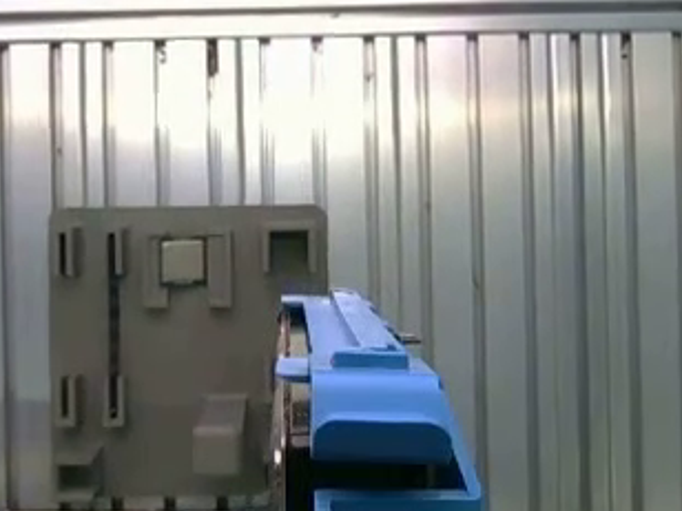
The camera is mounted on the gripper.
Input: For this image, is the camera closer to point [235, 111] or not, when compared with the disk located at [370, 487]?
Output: No
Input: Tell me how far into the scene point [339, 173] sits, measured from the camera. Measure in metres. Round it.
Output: 0.67
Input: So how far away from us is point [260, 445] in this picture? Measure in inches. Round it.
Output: 26
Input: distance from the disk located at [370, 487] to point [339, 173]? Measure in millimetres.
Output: 566
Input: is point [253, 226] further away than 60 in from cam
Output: No
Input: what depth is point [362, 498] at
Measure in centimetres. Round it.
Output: 11
